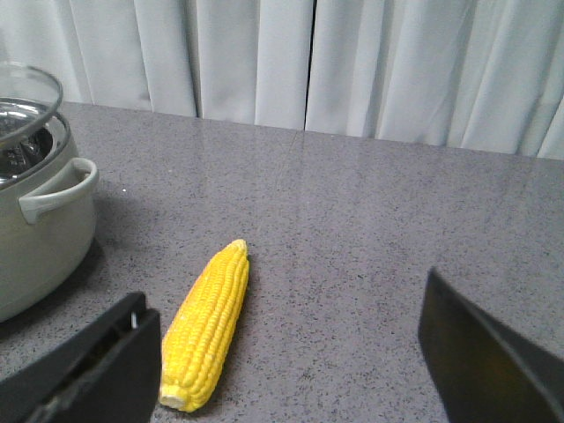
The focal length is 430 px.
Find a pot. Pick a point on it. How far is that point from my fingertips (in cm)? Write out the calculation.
Where the fingertips would meet: pixel (290, 320), depth ≈ 11.7 cm
Pot: pixel (48, 216), depth ≈ 36.0 cm
Forward = object depth − fingertip depth = 36.0 − 11.7 = 24.3 cm
Right of the fingertips ≈ -19.3 cm
Down from the fingertips ≈ -2.0 cm
Straight-line distance = √(forward² + right² + down²) = √(24.3² + (-19.3)² + (-2.0)²) = 31.1 cm
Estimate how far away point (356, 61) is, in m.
0.691
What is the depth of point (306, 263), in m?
0.471
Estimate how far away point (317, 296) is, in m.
0.430
